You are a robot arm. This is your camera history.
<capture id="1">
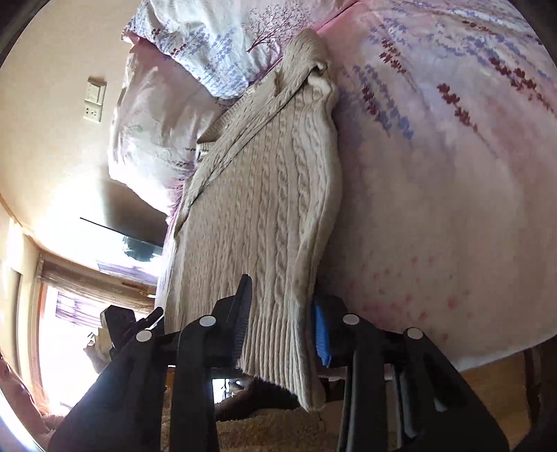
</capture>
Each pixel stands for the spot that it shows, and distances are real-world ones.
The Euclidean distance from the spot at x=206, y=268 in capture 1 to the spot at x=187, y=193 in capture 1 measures 31.0 cm.
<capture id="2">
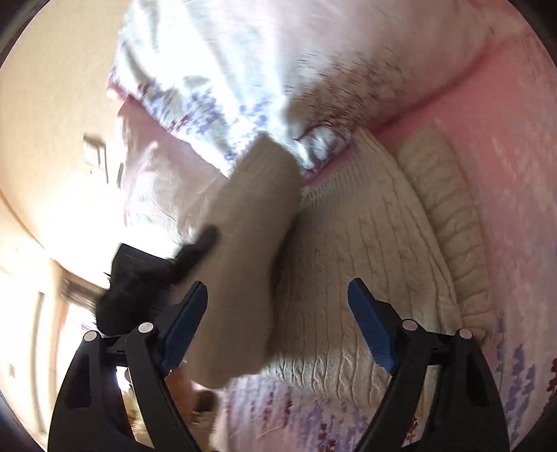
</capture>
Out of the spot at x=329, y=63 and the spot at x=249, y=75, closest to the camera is the spot at x=329, y=63.
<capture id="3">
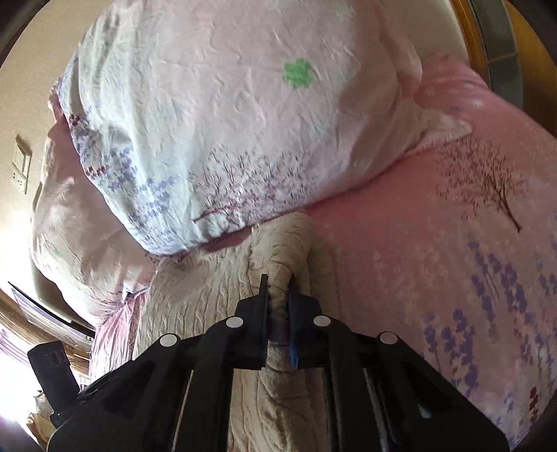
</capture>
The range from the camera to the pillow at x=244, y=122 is 15.1 cm.
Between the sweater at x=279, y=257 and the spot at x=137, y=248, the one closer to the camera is the sweater at x=279, y=257.
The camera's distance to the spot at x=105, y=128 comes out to 17.6 cm.
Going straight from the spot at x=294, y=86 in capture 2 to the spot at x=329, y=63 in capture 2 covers 3.9 cm.
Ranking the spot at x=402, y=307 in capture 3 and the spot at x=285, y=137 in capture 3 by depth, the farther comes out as the spot at x=285, y=137 in capture 3.
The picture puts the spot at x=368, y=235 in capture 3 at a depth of 17.7 cm.
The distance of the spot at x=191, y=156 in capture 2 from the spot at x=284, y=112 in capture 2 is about 18.7 cm.
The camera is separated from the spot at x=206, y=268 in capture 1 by 26.5 cm.
